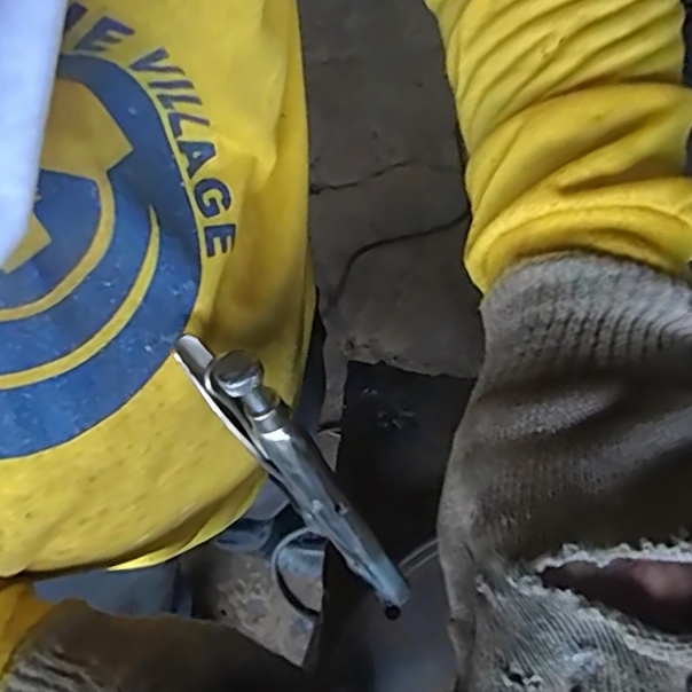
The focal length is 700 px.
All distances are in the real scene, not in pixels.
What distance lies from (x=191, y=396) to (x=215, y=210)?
0.224ft

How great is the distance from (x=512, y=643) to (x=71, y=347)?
0.158 m

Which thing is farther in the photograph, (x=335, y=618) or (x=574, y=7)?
(x=335, y=618)

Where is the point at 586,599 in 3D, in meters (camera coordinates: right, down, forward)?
(0.057, 0.061, 0.168)

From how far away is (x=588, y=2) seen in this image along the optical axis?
23.8 centimetres

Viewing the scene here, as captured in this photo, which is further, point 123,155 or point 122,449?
point 122,449

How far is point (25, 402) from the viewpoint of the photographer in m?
0.227

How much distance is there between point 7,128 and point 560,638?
17.0 centimetres

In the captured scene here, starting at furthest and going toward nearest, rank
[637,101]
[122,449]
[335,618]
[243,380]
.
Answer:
1. [335,618]
2. [122,449]
3. [637,101]
4. [243,380]

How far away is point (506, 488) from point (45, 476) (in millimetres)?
158

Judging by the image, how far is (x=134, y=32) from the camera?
0.583 ft

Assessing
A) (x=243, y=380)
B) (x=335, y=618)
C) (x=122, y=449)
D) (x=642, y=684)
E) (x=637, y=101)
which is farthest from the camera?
(x=335, y=618)

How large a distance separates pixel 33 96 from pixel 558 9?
0.180m

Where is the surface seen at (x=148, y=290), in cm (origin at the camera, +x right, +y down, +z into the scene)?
(-6.6, -1.9, 23.5)

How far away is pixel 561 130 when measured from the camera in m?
0.229

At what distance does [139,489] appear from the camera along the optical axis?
27.3cm

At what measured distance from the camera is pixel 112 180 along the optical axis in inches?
8.56

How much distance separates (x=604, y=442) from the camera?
0.604 feet

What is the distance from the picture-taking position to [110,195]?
0.714 ft

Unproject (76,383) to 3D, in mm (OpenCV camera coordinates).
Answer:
(-89, 12, 232)

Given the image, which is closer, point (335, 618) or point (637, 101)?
point (637, 101)

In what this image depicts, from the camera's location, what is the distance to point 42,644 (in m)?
0.275

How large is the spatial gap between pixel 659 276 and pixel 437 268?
125.2cm
